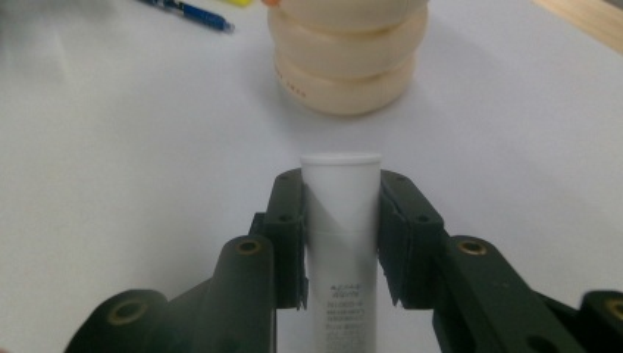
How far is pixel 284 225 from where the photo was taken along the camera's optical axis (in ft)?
0.24

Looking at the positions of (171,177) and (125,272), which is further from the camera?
(171,177)

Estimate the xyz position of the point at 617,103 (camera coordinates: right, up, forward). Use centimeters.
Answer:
(21.8, 5.1, 22.5)

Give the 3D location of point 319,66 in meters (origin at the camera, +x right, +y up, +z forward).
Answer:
(0.005, 0.065, 0.190)

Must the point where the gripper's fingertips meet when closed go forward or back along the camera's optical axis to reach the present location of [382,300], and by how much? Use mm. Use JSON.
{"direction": "forward", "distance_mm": 48}

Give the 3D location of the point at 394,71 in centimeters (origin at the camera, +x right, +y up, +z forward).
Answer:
(5.3, 6.6, 20.3)

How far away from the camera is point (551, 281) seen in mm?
163

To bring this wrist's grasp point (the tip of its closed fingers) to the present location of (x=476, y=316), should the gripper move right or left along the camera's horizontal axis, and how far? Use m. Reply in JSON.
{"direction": "right", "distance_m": 0.019}

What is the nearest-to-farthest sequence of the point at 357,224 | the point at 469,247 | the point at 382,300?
the point at 469,247 → the point at 357,224 → the point at 382,300

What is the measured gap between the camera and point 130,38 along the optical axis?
28.5cm

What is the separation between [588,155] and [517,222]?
76 millimetres

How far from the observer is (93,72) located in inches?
10.28

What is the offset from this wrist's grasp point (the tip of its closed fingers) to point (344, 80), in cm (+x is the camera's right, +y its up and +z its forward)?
(1.2, 6.6, 8.6)

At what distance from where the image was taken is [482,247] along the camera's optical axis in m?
0.07

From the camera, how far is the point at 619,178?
193 millimetres

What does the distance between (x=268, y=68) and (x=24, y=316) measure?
216 millimetres

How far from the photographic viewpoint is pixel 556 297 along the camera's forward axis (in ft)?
0.52

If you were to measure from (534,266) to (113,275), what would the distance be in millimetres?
224

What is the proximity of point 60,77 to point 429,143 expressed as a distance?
294 millimetres

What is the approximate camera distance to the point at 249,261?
0.214 feet

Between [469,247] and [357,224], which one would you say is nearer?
[469,247]

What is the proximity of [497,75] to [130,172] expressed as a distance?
27.5 cm

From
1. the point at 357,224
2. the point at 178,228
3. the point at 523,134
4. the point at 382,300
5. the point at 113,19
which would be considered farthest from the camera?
the point at 113,19

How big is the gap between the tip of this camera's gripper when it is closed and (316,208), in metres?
0.02

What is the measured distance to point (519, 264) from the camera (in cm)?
16.8

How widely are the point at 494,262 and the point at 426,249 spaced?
14 millimetres

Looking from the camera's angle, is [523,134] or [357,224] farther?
[523,134]
